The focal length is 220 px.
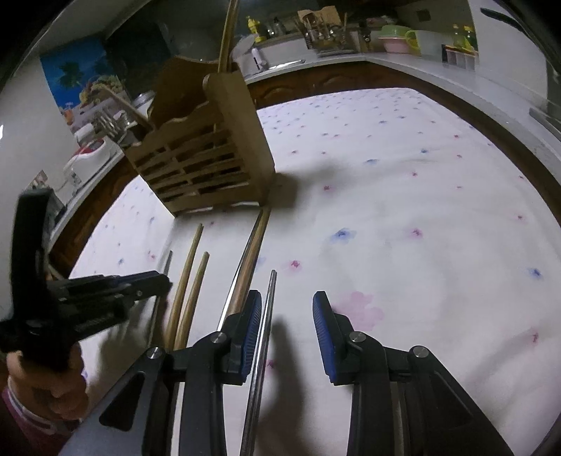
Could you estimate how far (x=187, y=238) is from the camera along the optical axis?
0.222m

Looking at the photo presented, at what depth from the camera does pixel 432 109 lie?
0.873ft

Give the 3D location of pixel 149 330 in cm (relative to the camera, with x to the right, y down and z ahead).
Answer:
(-12.4, 8.2, 15.7)

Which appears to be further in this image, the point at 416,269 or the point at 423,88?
the point at 423,88

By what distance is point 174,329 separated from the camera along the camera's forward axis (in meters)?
0.151

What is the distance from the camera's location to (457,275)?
4.36 inches

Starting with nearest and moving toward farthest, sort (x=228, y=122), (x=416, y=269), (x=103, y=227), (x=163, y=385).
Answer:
(x=163, y=385) < (x=416, y=269) < (x=228, y=122) < (x=103, y=227)

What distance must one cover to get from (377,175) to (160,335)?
25.0 cm

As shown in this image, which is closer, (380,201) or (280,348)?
(280,348)

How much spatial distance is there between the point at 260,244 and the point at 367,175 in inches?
4.94

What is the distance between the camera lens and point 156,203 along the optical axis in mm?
314

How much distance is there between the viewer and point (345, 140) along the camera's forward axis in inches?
10.20

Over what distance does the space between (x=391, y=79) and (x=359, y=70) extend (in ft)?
1.314

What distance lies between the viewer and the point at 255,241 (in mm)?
186

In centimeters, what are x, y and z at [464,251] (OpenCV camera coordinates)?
(13.1, 0.8, 11.8)

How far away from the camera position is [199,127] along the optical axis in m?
0.155

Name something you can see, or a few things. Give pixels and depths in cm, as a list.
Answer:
- slatted wooden utensil caddy [210, 165]: 19.0 cm
- wooden chopstick [249, 260]: 17.5 cm

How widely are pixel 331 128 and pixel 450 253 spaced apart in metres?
0.257
